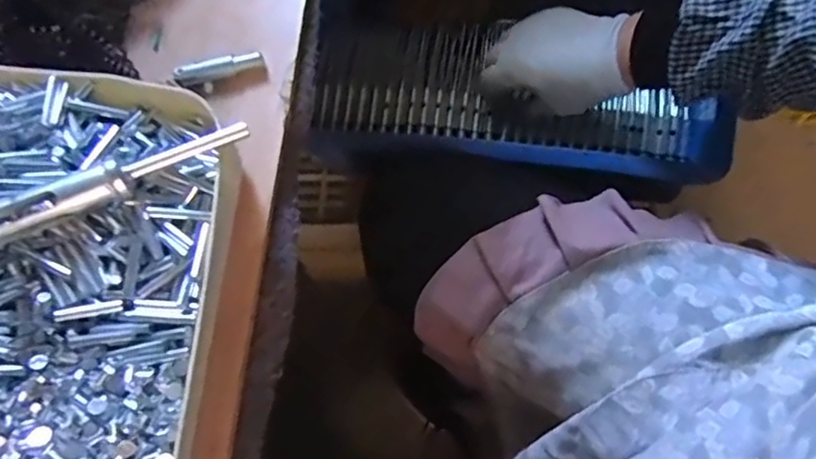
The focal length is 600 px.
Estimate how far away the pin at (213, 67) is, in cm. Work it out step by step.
Edges: (173, 80), (263, 57)
True size ≈ 5.3 cm
Apparent size = √((263 - 173)² + (80 - 57)²) = 93 px
Distance from the camera = focal length × true size / apparent size = 600 × 5.3 / 93 = 34.2 cm
